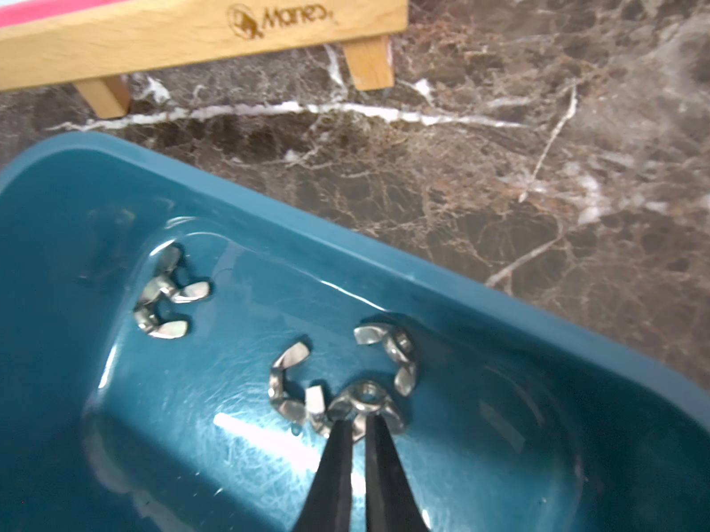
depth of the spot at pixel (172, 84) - 0.172 m.
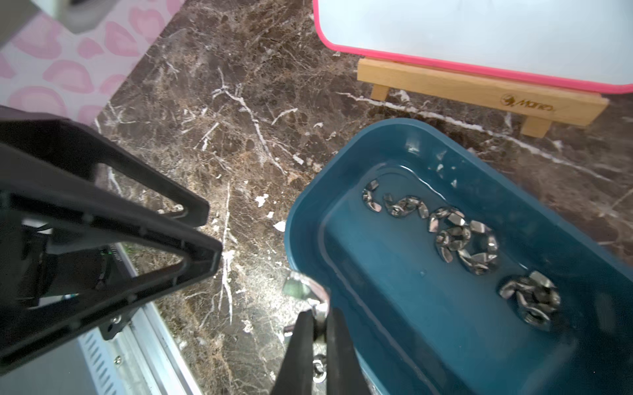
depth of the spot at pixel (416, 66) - 0.209 m.
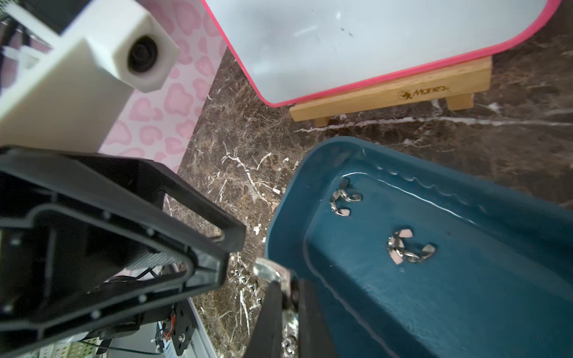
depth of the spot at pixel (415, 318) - 0.181 m.
